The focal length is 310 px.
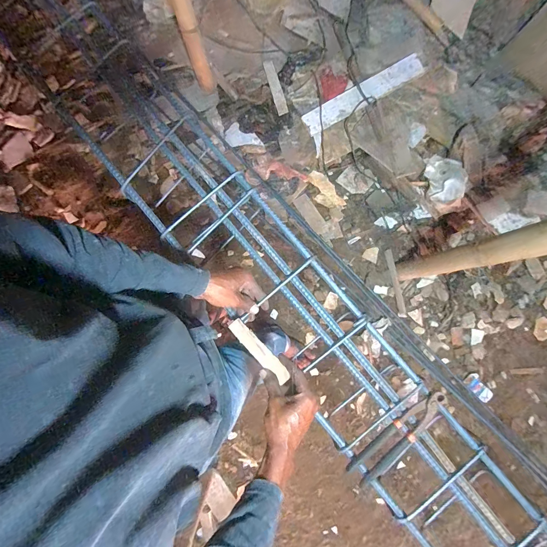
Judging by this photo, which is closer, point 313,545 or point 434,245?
point 313,545

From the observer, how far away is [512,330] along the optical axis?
4.394 feet

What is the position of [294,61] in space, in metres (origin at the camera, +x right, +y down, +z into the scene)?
(0.093, -0.960, 1.392)

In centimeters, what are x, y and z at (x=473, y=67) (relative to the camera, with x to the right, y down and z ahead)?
(98.9, -102.2, 152.2)

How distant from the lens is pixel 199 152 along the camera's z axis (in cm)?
149.2

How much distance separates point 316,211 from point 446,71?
3.064 feet

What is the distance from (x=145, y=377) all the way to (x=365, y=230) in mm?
1282

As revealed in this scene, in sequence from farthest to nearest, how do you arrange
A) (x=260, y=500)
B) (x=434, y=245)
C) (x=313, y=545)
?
(x=434, y=245)
(x=313, y=545)
(x=260, y=500)

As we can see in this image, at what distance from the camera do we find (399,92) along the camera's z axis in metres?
1.409

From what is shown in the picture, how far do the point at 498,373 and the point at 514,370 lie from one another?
7.1 centimetres

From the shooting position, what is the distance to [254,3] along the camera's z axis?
1.351 metres

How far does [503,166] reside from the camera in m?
1.428

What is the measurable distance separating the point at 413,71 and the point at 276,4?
27.08 inches

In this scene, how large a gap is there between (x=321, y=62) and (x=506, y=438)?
5.955 feet

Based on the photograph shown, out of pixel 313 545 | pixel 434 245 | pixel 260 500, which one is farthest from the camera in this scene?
pixel 434 245

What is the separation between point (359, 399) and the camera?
1263mm

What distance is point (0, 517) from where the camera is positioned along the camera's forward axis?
154 millimetres

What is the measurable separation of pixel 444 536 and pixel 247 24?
7.447 ft

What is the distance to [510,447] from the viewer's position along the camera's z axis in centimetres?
128.5

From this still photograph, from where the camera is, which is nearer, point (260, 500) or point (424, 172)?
point (260, 500)

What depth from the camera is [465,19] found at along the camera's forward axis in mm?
1491

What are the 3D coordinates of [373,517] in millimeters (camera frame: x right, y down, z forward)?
(384, 939, 1182)

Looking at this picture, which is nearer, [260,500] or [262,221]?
[260,500]
